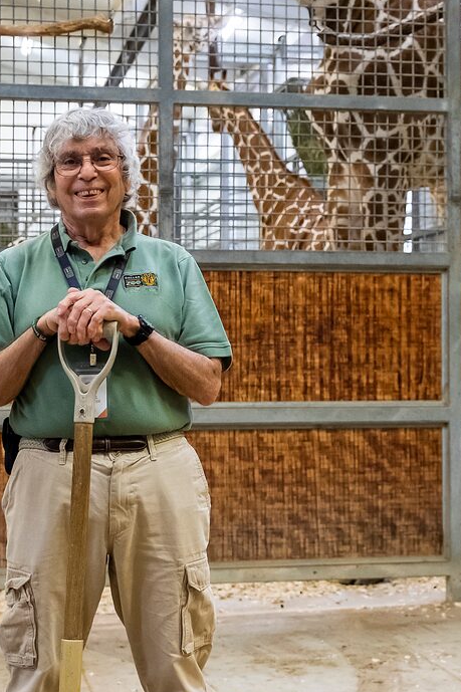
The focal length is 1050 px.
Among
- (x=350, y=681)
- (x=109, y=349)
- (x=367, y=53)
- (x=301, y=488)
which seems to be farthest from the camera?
(x=367, y=53)

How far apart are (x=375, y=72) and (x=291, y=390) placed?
169cm

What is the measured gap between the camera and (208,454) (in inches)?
195

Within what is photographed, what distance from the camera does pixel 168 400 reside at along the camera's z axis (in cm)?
236

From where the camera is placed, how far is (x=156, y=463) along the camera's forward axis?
7.59 feet

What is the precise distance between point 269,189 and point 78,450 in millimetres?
4487

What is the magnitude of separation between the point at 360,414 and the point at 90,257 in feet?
9.47

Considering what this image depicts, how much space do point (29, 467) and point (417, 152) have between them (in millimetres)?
4075

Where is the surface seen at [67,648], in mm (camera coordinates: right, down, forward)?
(-325, 605, 2064)

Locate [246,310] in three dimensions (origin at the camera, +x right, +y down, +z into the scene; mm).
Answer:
(75, -166, 4994)

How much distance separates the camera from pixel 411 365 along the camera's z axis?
5.20 m

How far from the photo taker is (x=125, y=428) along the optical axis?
7.48 feet

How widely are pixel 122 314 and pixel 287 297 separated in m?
2.95

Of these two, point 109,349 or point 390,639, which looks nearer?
point 109,349

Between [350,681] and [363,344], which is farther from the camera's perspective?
[363,344]

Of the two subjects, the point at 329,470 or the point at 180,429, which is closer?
the point at 180,429

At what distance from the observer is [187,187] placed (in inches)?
197

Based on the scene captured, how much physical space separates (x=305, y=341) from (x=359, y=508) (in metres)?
0.85

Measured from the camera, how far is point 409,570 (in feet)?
16.9

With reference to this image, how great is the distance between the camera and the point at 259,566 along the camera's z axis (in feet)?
16.2

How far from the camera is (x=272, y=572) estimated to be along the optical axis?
16.3ft

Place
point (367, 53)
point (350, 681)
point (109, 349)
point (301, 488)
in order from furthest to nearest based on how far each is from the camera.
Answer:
point (367, 53)
point (301, 488)
point (350, 681)
point (109, 349)

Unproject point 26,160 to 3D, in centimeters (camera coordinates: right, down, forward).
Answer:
(-96, -88, 492)
